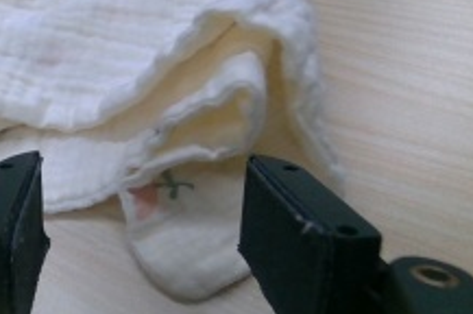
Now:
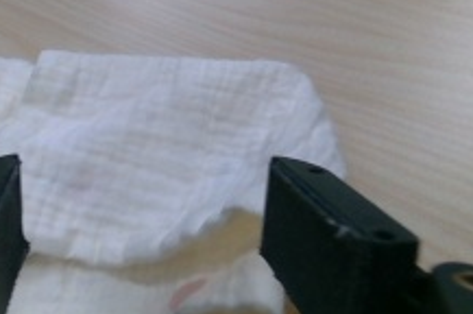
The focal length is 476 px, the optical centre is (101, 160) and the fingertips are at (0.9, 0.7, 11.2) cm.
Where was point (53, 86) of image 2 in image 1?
out of view
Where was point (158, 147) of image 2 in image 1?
[126, 20]
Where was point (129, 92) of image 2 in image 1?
out of view
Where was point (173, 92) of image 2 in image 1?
out of view
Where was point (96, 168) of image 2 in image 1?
[65, 43]
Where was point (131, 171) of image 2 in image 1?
[101, 43]
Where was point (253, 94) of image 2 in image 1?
out of view
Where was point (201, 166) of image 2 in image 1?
[171, 33]
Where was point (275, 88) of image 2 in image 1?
out of view
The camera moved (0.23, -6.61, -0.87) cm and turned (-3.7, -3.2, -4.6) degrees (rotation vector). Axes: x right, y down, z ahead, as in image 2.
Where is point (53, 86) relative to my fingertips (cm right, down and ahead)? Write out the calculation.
In image 1: out of view, so can't triangulate
Depth by eye ≈ 23.1 cm
Right of the camera = (x − centre x) × depth / focal length = (53 − 101) × 23.1 / 476 = -2.3 cm
Down from the camera = (y − centre y) × depth / focal length = (86 − 160) × 23.1 / 476 = -3.6 cm
From the fingertips = (right, down, depth) − fingertips = (-2.3, -3.6, 23.1) − (0.9, 0.7, 11.2) = (-3.2, -4.3, 11.9) cm
Between the fingers? no
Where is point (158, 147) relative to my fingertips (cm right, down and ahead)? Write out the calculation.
In image 1: (126, 20)
Lens distortion: small
With the camera's turn undone = (126, 20) rotated by (3.7, 3.2, 4.6) degrees = (166, -11)
Disparity in y = -11 − 147 = -158 px
Pixels from centre = -11 − 160 = -171 px
Depth = (focal length × move down − pixels from centre × move ahead) / disparity = (476 × (-6.61) − (-171) × (-0.87)) / (-158) = (-3146.36 − 148.77) / (-158) = -3295.13 / (-158) = 20.9 cm
Right of the camera = (x − centre x) × depth / focal length = (158 − 101) × 20.9 / 476 = 2.5 cm
Down from the camera = (y − centre y) × depth / focal length = (147 − 160) × 20.9 / 476 = -0.6 cm
From the fingertips = (right, down, depth) − fingertips = (2.5, -0.6, 20.9) − (0.9, 0.7, 11.2) = (1.6, -1.3, 9.7) cm
Between the fingers? no
